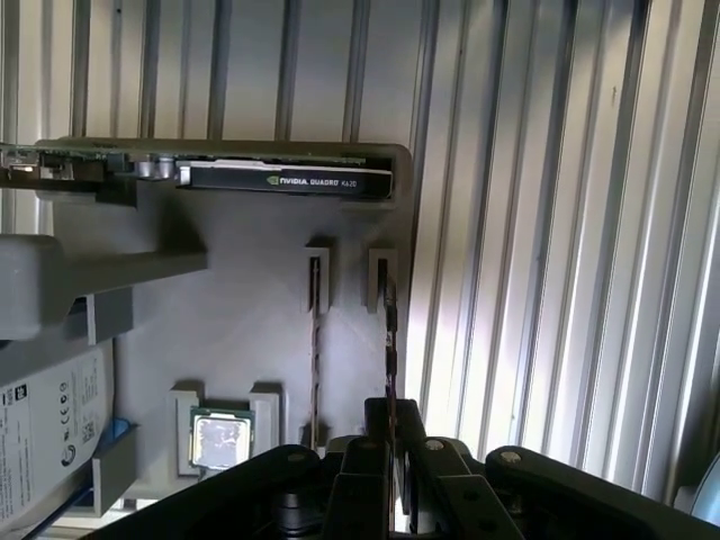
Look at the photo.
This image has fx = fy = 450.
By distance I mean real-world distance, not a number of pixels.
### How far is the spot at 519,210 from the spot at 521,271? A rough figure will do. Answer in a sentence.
As the crow flies, the spot at 519,210 to the spot at 521,271 is 36 mm.

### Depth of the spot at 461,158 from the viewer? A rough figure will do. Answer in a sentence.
The z-distance from the camera to the spot at 461,158 is 255 mm.

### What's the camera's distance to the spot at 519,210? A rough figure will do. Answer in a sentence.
The camera sees the spot at 519,210 at a depth of 259 mm.

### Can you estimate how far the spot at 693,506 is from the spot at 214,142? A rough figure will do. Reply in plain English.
Straight-line distance, the spot at 214,142 to the spot at 693,506: 336 mm.

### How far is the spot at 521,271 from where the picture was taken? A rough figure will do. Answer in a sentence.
By my estimate, the spot at 521,271 is 264 mm from the camera.

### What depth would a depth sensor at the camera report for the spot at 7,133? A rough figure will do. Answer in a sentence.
Seen from the camera, the spot at 7,133 lies at a depth of 252 mm.

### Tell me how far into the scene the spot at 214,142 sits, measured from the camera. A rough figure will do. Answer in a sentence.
The spot at 214,142 lies at roughly 253 mm from the camera.

